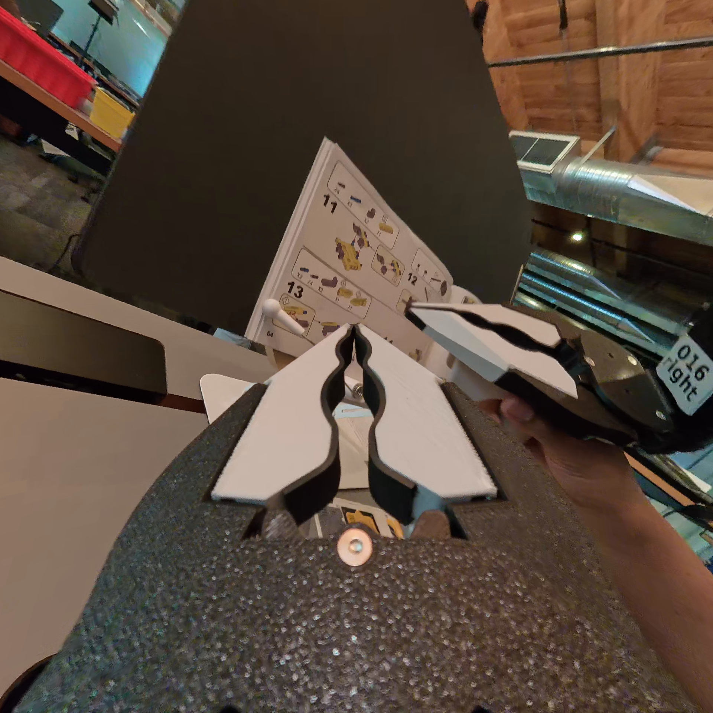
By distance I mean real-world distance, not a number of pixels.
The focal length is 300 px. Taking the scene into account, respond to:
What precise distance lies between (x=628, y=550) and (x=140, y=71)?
20.013 ft

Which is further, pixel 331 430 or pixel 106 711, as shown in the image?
pixel 331 430

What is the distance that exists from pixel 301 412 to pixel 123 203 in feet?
0.37

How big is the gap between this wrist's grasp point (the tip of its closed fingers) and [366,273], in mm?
77

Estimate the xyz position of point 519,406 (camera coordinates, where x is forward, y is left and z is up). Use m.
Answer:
(0.180, -0.098, -0.030)

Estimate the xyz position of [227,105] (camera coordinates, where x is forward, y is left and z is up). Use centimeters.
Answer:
(13.4, 5.8, 11.3)

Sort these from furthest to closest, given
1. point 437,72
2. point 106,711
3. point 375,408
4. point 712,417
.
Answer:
point 437,72 → point 712,417 → point 375,408 → point 106,711

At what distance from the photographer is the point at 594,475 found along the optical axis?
202mm

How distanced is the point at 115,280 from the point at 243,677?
137 mm

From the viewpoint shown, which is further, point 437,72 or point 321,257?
point 437,72

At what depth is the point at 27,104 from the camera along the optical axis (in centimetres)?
92.8

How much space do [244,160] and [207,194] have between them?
26mm

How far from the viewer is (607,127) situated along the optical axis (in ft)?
8.04

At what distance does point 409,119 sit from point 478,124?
0.333 feet

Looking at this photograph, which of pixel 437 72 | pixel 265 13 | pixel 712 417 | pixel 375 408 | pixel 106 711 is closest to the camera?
pixel 106 711

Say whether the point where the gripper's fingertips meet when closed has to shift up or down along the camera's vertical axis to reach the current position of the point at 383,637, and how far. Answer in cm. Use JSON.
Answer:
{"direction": "down", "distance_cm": 5.4}

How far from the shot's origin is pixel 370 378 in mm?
102

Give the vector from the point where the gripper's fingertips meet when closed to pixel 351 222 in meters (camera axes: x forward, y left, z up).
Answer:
(0.044, 0.003, 0.073)

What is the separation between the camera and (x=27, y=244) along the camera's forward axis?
1538mm

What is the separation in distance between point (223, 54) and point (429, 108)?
0.15 m

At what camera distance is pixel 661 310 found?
147.94 inches

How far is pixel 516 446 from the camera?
0.247 ft

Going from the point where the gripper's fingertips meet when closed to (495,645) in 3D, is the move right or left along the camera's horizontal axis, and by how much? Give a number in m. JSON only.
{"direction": "right", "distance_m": 0.019}

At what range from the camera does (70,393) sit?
9.07 inches

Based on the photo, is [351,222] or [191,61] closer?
[191,61]

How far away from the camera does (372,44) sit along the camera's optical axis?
174mm

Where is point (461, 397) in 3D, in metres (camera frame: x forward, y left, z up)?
(0.091, -0.032, -0.012)
